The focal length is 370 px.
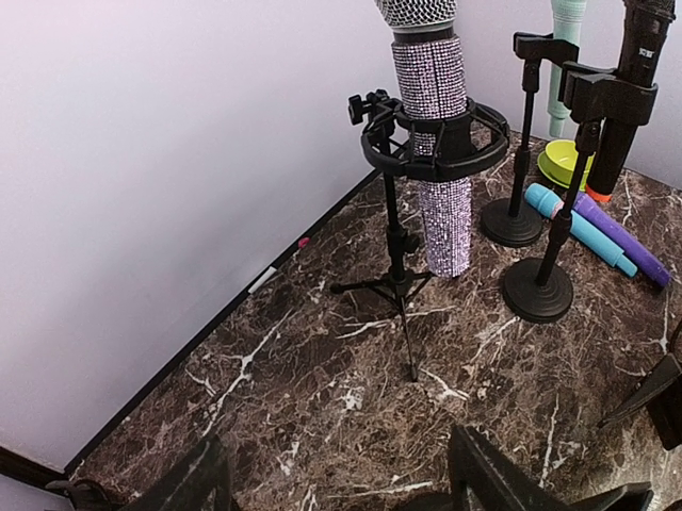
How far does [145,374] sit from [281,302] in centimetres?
24.8

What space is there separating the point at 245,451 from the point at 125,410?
0.23 metres

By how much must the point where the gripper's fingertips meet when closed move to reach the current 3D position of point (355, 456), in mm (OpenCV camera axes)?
(24, 174, 285)

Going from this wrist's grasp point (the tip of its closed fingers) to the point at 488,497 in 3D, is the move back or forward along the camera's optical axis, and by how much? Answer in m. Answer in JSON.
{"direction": "back", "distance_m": 0.036}

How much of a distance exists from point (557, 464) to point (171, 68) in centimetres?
64.2

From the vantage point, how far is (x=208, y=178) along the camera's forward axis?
47.6 cm

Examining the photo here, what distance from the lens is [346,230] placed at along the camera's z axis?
2.074ft

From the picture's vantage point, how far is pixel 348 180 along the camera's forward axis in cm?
71.1

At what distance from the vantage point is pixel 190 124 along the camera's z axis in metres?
0.42

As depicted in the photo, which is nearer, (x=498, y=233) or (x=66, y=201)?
(x=66, y=201)

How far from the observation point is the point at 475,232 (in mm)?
570

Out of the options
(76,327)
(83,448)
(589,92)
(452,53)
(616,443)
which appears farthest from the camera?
(83,448)

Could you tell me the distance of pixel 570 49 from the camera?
31.5cm

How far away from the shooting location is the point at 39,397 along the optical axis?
36.5 cm

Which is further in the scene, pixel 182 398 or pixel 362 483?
pixel 182 398

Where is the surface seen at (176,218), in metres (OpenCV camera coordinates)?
(-0.209, -0.051, 0.460)

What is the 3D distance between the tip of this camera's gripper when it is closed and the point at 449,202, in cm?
18.6

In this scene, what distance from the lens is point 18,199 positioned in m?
0.29

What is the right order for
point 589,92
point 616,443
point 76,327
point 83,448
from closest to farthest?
1. point 589,92
2. point 616,443
3. point 76,327
4. point 83,448

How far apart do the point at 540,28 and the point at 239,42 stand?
0.65m

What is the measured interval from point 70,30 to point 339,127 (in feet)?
1.54

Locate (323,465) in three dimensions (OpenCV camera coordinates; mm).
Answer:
(-10, 241, 376)

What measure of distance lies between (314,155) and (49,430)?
0.62m

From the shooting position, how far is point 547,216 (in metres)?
0.55

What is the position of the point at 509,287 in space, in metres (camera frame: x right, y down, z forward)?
(0.247, 0.043, 0.469)

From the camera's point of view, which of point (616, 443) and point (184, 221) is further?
point (184, 221)

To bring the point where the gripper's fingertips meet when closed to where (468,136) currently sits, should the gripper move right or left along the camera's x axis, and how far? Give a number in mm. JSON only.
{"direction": "right", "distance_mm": 79}
